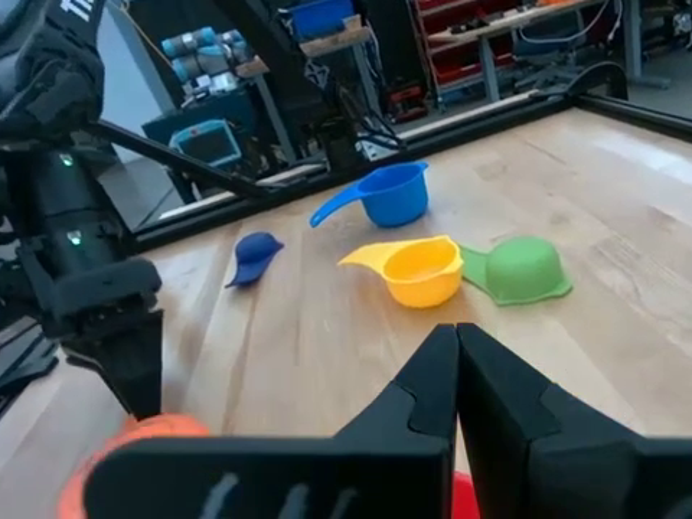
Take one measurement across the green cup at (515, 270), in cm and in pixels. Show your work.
Real span ≈ 5.0 cm
Edges: (510, 239), (521, 303)
Span in pixels = √((521 - 510)² + (303 - 239)²) = 65 px
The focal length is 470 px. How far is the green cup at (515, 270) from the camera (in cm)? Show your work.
Depth = focal length × real span / span in pixels = 470 × 5.0 / 65 = 36.2 cm
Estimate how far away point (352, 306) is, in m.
0.409
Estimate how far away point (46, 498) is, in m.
0.308
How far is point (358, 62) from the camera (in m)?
2.635
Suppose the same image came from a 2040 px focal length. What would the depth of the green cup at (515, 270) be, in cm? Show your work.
Depth = focal length × real span / span in pixels = 2040 × 5.0 / 65 = 156.9 cm
